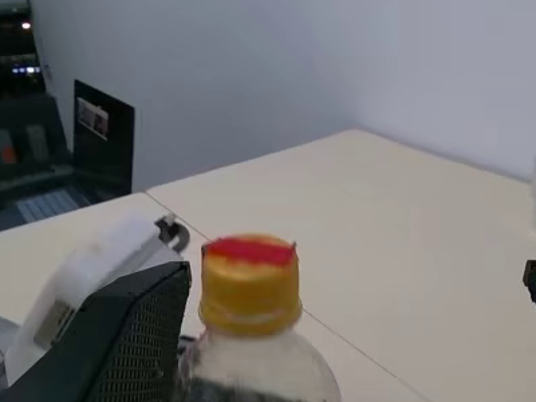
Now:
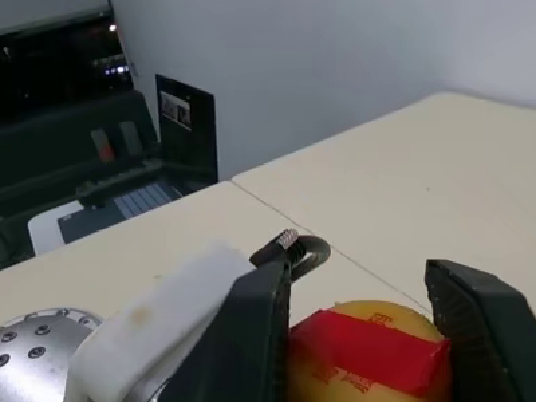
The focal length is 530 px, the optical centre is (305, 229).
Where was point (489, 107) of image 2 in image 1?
[394, 148]
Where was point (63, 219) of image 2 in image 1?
out of view
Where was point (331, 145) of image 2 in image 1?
[246, 168]
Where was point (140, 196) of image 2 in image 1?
[45, 201]
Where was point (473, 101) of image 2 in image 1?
[380, 140]
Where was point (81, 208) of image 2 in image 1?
out of view
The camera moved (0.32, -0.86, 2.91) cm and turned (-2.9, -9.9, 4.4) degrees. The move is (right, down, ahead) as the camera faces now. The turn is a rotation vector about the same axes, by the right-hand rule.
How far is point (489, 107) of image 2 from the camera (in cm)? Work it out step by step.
In image 1: (394, 148)
Lens distortion: small
With the camera's turn undone = (394, 148) rotated by (2.9, 9.9, -4.4) degrees = (485, 105)
Disparity in x = 485 - 489 = -4 px, too small to triangulate
Depth by eye ≈ 75.4 cm
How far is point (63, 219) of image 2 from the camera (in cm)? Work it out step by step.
In image 1: out of view, so can't triangulate
Depth by eye ≈ 97.9 cm
